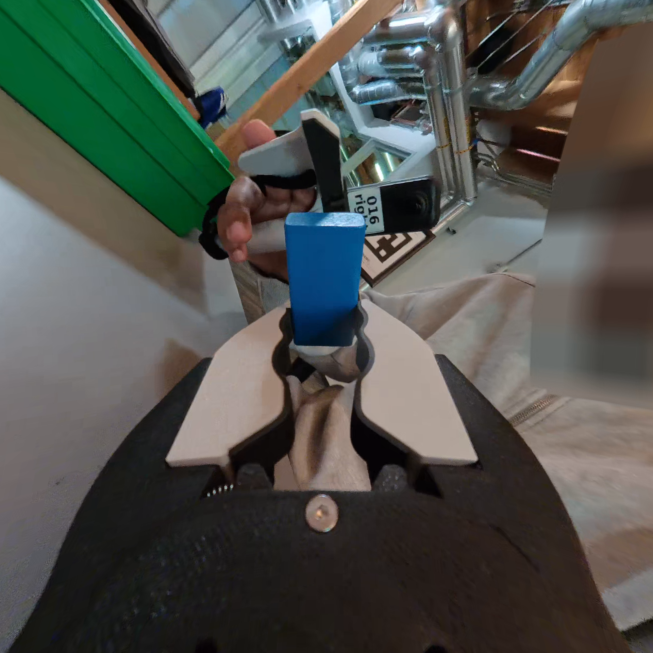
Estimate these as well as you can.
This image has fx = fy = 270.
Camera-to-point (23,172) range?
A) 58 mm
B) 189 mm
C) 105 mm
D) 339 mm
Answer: B
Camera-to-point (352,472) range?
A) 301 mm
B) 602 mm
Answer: A
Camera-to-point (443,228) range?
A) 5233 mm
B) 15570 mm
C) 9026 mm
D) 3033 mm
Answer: D
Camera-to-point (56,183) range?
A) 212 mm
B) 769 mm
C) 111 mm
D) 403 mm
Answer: A
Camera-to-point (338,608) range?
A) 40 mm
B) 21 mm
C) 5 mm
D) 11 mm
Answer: A
